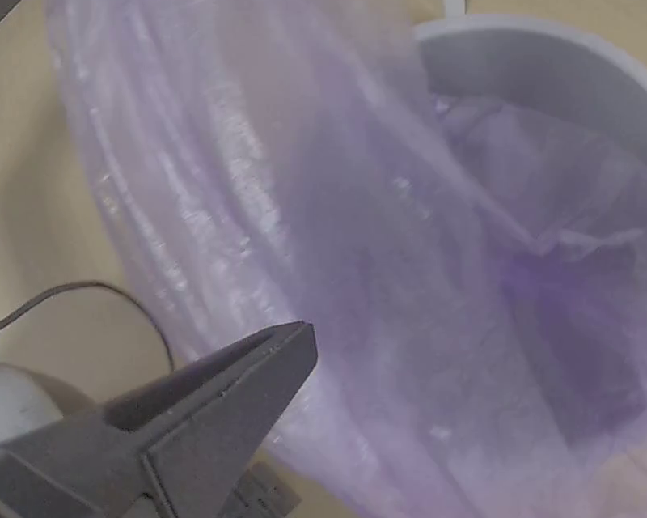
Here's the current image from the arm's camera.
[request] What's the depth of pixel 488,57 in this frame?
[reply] I'd say 21.0 centimeters.
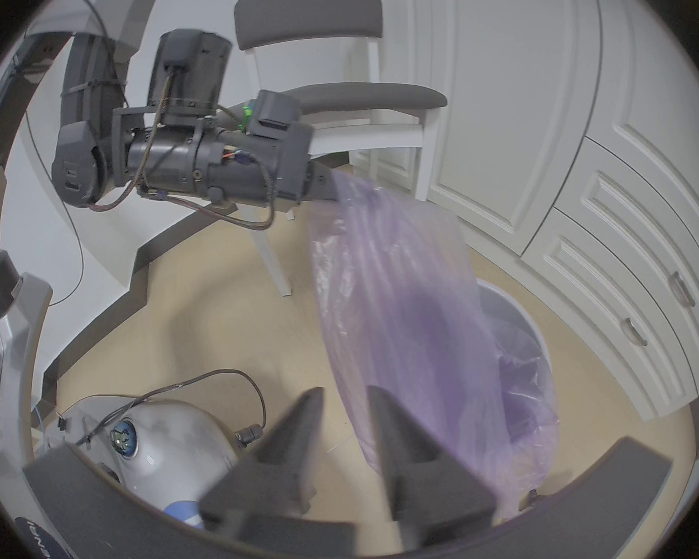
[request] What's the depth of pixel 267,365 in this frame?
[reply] I'd say 42.6 centimeters.
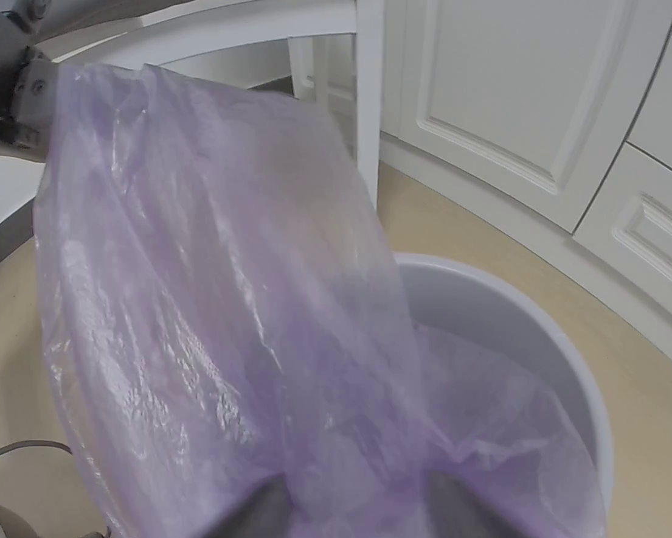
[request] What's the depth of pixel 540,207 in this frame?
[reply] I'd say 46.9 centimeters.
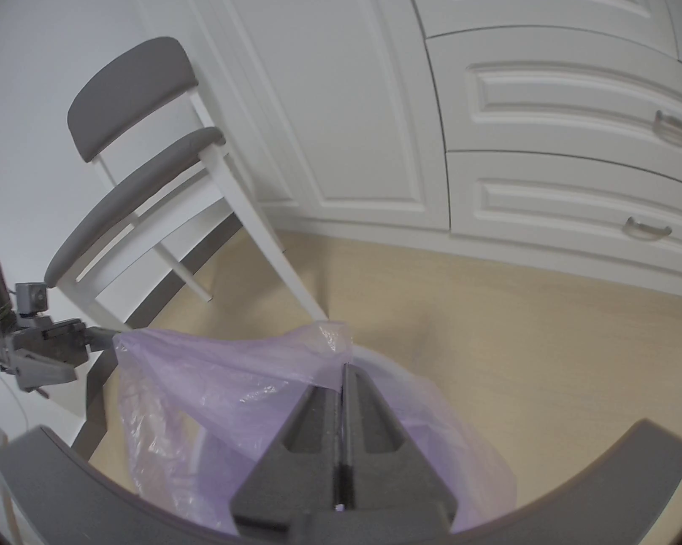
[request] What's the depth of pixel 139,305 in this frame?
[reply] I'd say 72.5 centimeters.
